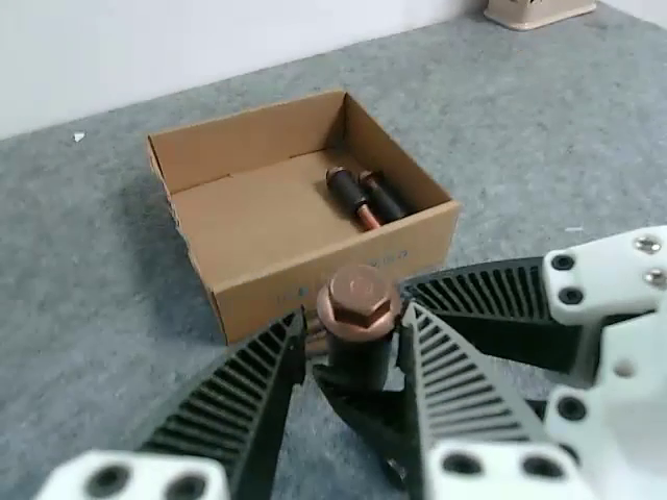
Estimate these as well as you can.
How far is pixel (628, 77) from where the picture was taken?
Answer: About 43.1cm.
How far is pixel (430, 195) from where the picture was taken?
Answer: About 30.4cm.
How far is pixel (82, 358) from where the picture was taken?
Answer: About 25.9cm.
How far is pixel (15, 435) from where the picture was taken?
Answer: About 23.1cm.
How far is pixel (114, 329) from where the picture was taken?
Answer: About 27.1cm.
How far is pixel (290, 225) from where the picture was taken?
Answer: About 31.9cm.
